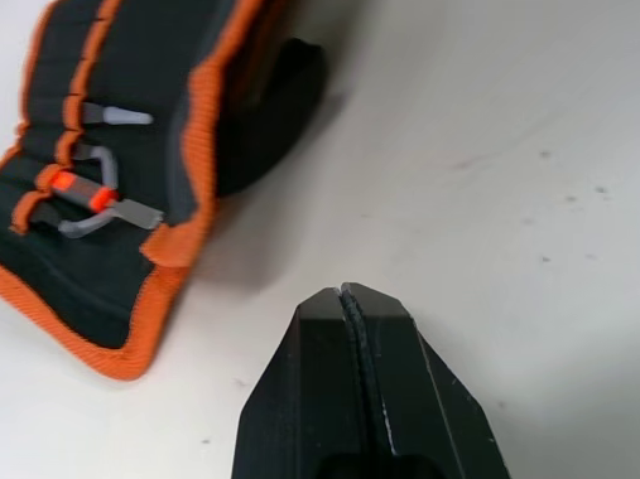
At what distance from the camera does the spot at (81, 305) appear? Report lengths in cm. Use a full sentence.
The depth of the spot at (81, 305) is 15.3 cm.
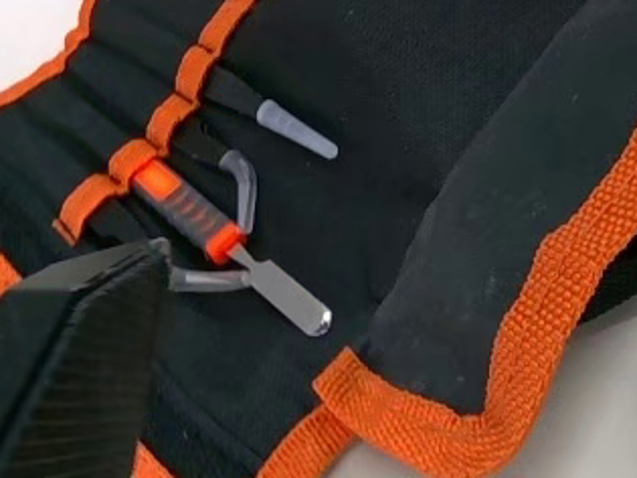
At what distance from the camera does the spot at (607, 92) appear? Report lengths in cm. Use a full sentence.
The depth of the spot at (607, 92) is 13.5 cm.
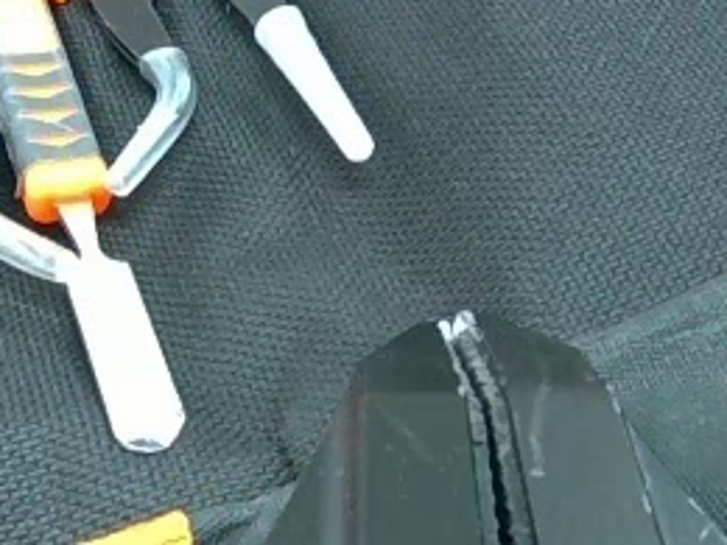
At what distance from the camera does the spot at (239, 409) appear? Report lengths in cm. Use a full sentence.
The depth of the spot at (239, 409) is 10.6 cm.
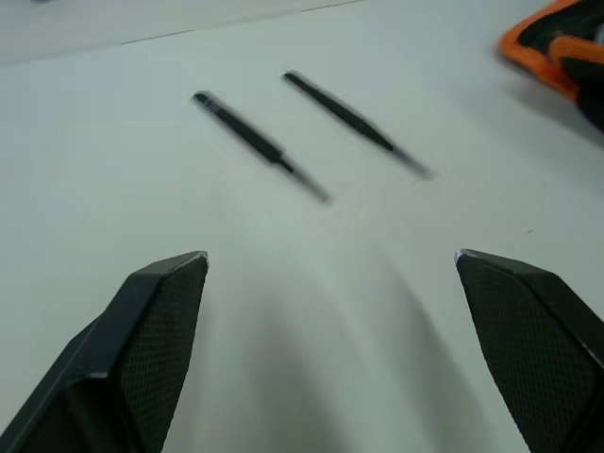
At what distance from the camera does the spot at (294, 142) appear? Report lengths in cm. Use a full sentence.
The depth of the spot at (294, 142) is 17.2 cm.
